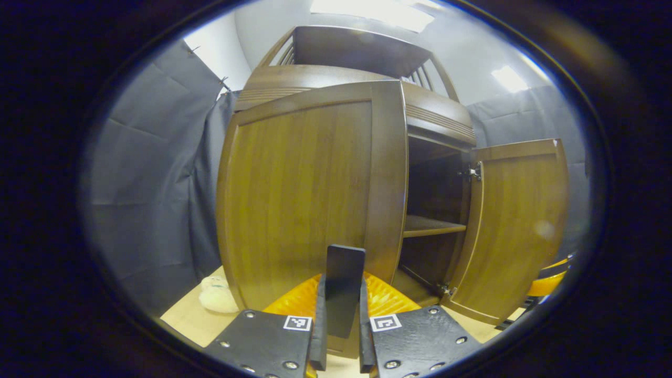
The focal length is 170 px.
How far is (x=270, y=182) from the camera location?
0.504 feet

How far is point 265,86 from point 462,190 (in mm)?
339

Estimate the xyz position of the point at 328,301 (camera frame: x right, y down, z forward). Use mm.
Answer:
(-5, 95, 103)

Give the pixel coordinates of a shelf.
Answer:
(433, 227)

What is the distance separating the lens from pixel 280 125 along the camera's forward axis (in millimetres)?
151

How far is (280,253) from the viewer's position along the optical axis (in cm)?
14.9

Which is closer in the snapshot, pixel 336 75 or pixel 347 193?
pixel 347 193

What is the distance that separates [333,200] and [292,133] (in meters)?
0.082

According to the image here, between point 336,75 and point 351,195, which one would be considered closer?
point 351,195

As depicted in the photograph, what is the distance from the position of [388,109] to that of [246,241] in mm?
204

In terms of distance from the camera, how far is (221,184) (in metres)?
0.174

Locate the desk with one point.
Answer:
(189,323)

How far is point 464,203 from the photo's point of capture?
0.197 meters

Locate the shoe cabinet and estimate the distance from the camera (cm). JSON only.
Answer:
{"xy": [336, 79], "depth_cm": 18.6}

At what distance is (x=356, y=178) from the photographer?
5.01 inches

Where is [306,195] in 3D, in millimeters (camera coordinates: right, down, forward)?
(-24, 3, 141)

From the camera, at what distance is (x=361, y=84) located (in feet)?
0.404

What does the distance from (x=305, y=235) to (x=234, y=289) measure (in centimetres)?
16.7

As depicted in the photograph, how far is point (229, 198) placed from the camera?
0.171 metres
